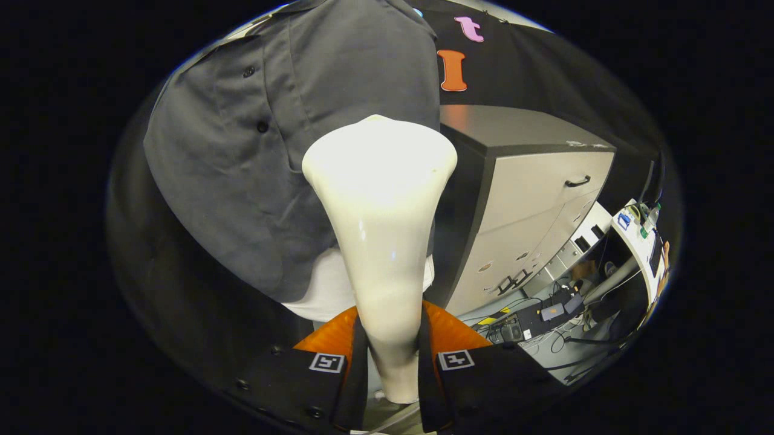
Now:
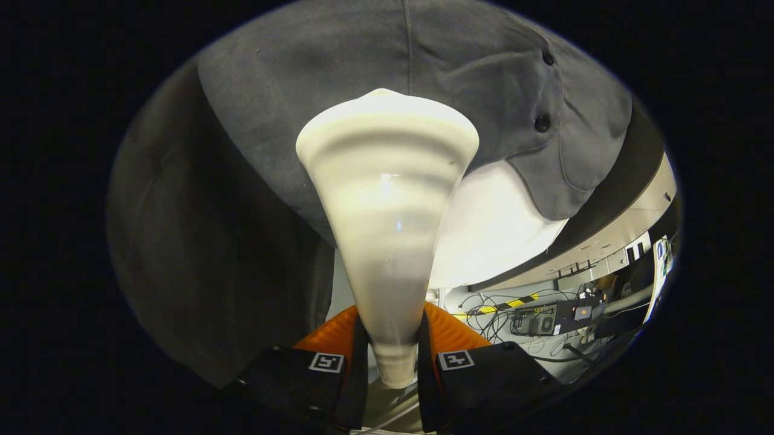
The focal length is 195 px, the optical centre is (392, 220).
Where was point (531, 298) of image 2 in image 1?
[502, 313]
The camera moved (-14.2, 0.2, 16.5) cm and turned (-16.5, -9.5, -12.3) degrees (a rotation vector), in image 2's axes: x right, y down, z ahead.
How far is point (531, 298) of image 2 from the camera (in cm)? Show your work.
Same point in image 1: (502, 313)
Lens distortion: too large to triangulate
Depth ≈ 95.4 cm
